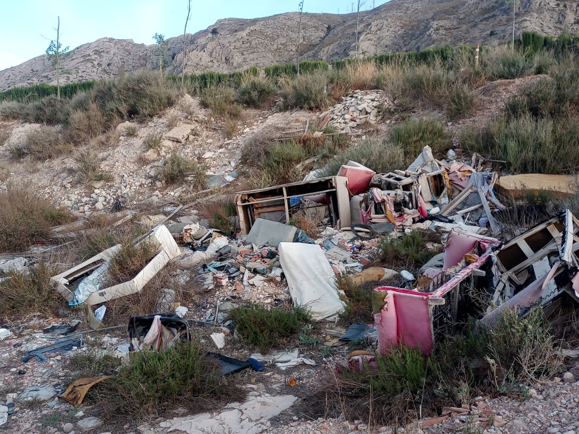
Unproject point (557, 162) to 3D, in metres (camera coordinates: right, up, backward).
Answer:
(4.77, 0.97, -8.16)

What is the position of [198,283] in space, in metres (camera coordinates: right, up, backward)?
(-1.25, -0.92, -6.35)

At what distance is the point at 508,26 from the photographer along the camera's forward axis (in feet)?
95.7

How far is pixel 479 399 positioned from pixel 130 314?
4.11 meters

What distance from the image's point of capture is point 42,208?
977 centimetres

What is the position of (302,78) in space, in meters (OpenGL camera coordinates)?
(0.42, 4.30, -14.44)

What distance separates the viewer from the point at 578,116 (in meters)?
9.20

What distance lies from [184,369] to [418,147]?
756 centimetres

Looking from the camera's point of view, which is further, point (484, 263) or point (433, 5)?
point (433, 5)

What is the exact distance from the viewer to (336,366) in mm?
3929

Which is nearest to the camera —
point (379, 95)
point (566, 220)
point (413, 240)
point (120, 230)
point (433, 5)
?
point (566, 220)

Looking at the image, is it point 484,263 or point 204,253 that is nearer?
point 484,263

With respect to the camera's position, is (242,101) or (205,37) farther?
(205,37)

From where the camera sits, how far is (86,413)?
12.2ft

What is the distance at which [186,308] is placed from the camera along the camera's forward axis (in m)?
5.79

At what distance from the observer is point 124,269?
245 inches

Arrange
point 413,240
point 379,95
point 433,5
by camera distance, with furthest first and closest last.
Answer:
point 433,5
point 379,95
point 413,240

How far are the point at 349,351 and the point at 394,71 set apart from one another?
11.4 metres

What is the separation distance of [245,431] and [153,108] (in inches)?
530

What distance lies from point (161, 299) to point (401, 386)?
361cm

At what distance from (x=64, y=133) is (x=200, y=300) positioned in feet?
40.6

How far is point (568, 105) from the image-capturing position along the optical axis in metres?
9.40

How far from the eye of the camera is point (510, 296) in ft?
12.6
